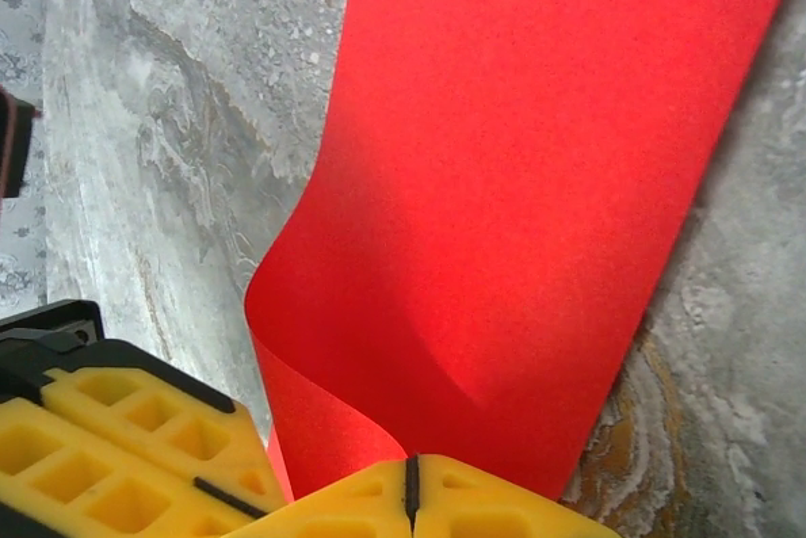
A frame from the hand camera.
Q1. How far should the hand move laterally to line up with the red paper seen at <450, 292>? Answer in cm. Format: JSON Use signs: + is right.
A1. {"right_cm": 0.8}

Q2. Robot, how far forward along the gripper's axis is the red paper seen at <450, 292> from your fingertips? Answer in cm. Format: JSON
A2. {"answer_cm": 2.3}

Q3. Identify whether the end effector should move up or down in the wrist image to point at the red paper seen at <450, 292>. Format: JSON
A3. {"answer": "up"}

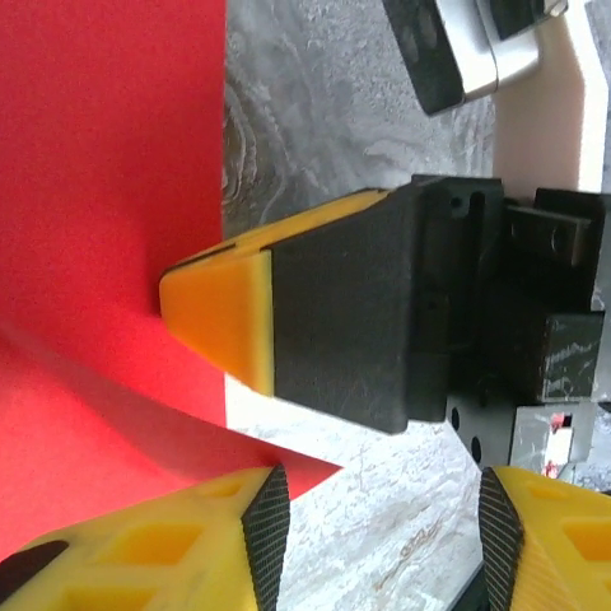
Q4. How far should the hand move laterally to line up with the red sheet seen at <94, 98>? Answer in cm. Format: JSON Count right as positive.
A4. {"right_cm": -6.7}

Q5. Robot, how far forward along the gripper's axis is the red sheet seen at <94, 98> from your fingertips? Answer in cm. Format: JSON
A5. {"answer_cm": 5.4}

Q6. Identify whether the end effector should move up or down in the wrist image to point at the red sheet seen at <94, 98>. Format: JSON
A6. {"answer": "up"}

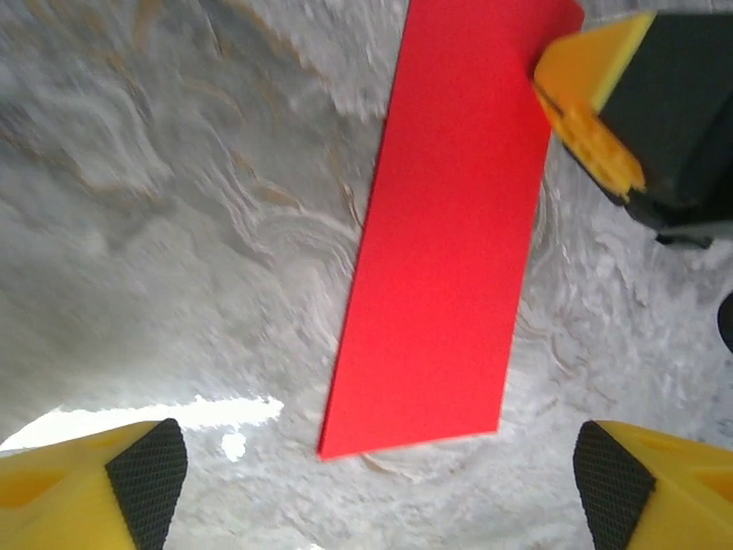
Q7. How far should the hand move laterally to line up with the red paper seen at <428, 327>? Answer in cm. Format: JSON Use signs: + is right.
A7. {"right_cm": 2.0}

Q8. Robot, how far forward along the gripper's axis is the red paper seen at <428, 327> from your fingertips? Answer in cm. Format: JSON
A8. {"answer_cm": 8.6}

